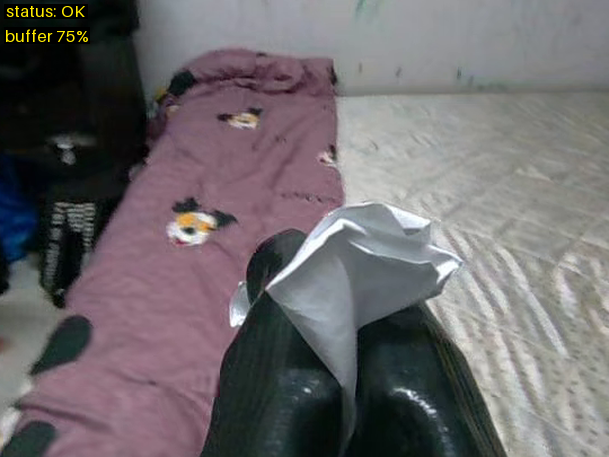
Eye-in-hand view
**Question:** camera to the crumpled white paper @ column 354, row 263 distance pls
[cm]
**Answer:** 6.1 centimetres

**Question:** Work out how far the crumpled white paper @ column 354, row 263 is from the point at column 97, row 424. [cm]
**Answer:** 48.6 centimetres

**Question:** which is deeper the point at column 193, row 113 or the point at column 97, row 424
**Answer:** The point at column 193, row 113

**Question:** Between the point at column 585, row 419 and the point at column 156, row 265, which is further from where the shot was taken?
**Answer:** The point at column 156, row 265

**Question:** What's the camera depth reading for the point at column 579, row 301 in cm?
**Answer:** 64.3 centimetres

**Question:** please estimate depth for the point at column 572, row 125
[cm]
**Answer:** 117.6 centimetres

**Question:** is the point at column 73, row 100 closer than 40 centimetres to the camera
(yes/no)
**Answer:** No

